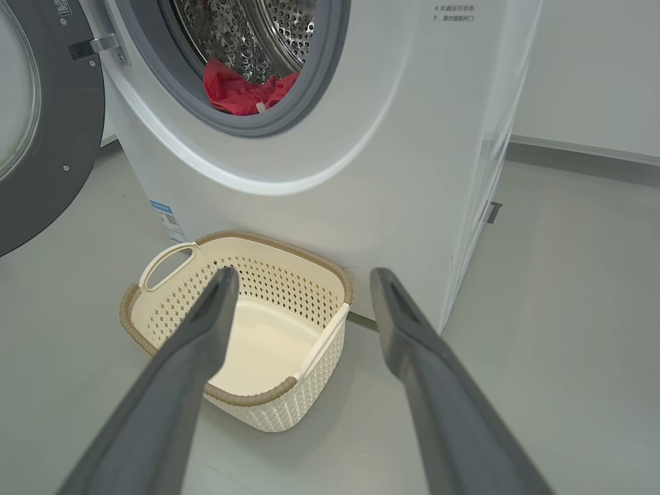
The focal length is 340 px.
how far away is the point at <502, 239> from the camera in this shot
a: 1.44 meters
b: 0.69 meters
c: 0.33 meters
b

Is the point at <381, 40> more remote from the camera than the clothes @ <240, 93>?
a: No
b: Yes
a

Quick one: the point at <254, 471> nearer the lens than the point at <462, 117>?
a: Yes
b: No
b

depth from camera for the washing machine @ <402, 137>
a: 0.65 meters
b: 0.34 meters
b

